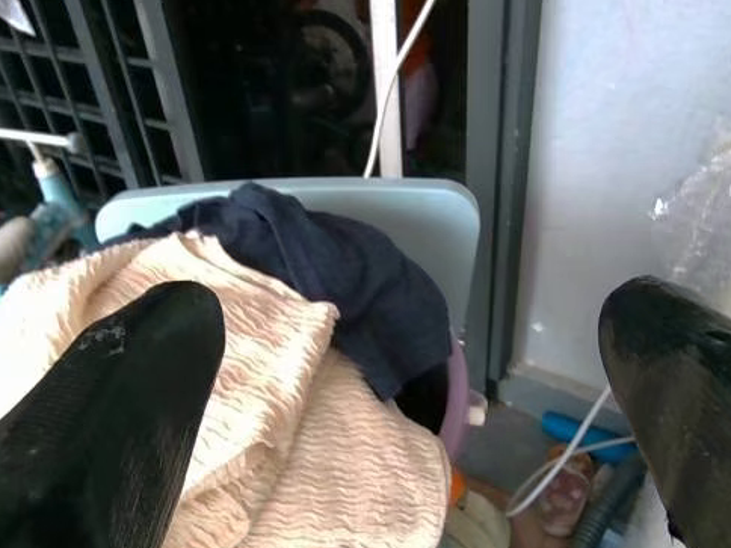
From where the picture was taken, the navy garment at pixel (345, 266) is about 37 cm away.
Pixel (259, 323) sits 33 cm from the camera.
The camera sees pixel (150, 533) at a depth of 7 cm.
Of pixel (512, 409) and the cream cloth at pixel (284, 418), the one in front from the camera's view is the cream cloth at pixel (284, 418).
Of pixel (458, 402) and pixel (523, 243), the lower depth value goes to pixel (458, 402).
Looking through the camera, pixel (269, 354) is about 31 cm away.
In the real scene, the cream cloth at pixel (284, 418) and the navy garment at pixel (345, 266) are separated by 12 cm, point to point.
